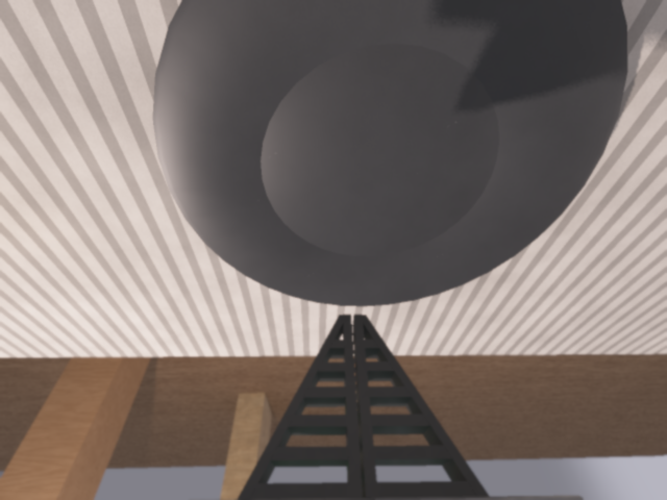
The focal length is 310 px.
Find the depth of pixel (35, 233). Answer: 21.8 centimetres
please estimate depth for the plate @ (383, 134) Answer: 16.8 centimetres
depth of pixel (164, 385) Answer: 197.6 centimetres
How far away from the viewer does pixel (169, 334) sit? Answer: 32.1 centimetres
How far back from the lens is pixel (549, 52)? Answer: 13.6 centimetres
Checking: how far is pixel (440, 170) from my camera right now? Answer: 18.5 centimetres
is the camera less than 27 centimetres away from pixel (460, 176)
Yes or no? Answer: Yes
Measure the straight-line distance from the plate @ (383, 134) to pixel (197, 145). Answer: 9.8 centimetres
